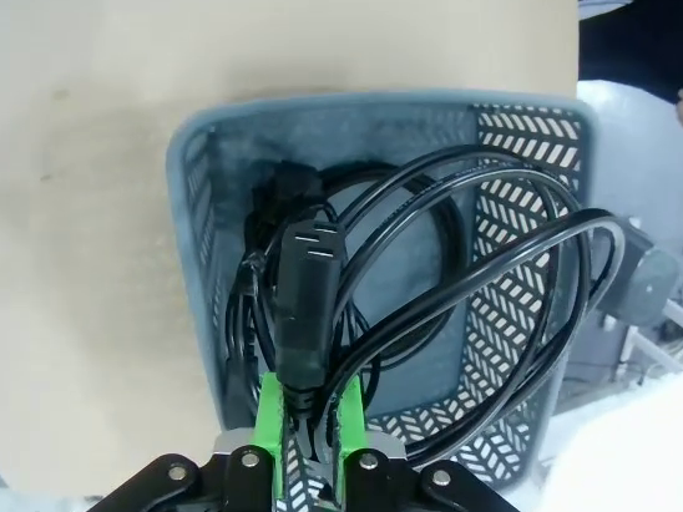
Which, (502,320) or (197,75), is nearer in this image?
(197,75)

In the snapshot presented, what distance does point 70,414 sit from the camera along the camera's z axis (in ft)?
1.087

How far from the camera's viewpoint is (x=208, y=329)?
0.673 feet

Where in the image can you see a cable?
(449, 285)

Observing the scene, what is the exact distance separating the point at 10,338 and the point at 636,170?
1.918 meters

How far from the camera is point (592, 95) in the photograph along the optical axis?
135.9cm

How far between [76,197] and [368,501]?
28.6 cm

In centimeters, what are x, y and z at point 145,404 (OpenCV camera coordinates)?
(-16.8, 12.4, 34.6)

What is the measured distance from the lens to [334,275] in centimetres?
11.8

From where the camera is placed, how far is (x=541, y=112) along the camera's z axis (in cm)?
25.1

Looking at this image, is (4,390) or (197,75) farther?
(4,390)

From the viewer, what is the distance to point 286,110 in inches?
7.02

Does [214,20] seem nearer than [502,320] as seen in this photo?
Yes

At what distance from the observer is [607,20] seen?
0.603 m

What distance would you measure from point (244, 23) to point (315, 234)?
21.8 centimetres

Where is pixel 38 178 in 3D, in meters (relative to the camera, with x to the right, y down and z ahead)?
(-0.212, -0.057, 0.265)

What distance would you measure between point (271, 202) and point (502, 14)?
0.232 meters

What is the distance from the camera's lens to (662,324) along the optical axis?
6.100 ft
